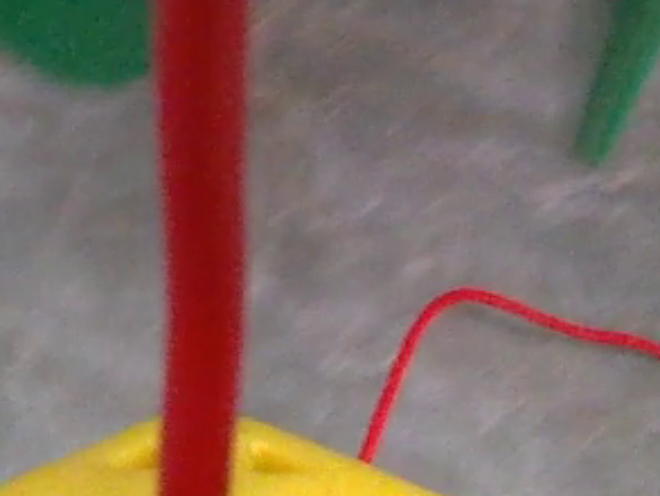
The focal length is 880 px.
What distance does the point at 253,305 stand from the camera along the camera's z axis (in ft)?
0.715

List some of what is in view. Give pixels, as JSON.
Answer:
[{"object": "red cable", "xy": [201, 43]}]

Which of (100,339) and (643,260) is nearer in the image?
(100,339)

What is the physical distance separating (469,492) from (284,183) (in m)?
0.084

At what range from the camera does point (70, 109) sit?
21.8 cm

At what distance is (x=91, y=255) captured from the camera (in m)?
0.214

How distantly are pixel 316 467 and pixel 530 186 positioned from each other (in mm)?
162

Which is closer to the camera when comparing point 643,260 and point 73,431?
point 73,431

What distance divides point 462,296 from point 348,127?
0.050 metres

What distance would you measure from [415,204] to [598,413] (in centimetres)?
6.5

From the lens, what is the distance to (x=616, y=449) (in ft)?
0.739

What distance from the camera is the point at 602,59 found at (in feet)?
0.783

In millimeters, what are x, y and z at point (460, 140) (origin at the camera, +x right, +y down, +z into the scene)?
(33, -28, 231)

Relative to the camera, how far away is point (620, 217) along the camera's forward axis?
0.233 meters

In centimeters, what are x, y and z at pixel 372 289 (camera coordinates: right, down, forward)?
(1.0, 1.0, 22.3)

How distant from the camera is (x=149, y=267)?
21.6cm

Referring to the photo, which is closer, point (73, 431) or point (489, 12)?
point (73, 431)

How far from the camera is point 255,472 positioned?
3.19 inches
